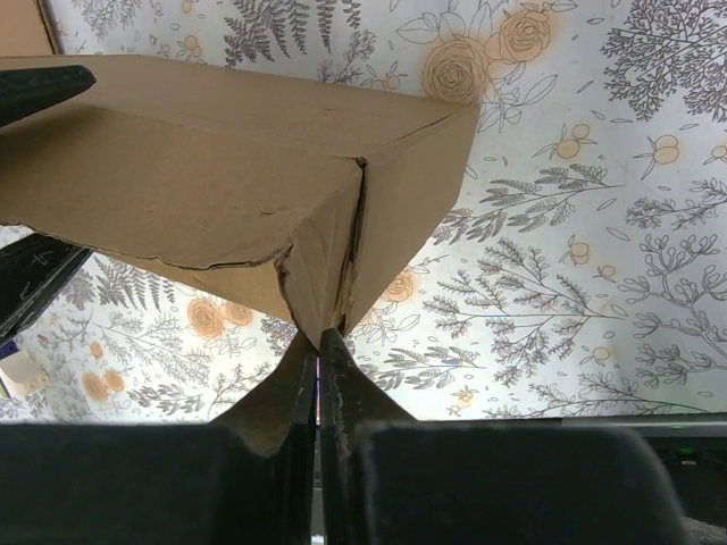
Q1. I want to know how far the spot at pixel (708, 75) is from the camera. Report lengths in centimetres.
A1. 25.6 centimetres.

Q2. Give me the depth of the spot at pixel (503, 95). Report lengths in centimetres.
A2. 29.1 centimetres.

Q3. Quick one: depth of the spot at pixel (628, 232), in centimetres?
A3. 29.2 centimetres.

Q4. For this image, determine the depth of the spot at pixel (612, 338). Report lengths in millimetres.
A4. 314 millimetres.

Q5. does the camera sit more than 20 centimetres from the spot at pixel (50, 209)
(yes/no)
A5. No.

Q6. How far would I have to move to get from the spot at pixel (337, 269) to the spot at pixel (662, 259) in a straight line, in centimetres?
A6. 22.8 centimetres.

